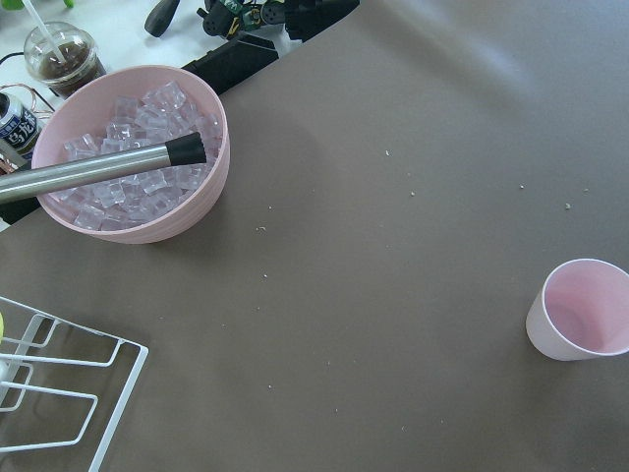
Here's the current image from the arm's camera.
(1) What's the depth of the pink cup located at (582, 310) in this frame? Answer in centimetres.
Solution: 41.6 cm
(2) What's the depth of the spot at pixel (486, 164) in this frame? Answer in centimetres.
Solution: 50.0 cm
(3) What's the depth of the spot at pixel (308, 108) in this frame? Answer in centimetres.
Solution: 55.8 cm
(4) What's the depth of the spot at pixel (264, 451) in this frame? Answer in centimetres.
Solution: 41.0 cm
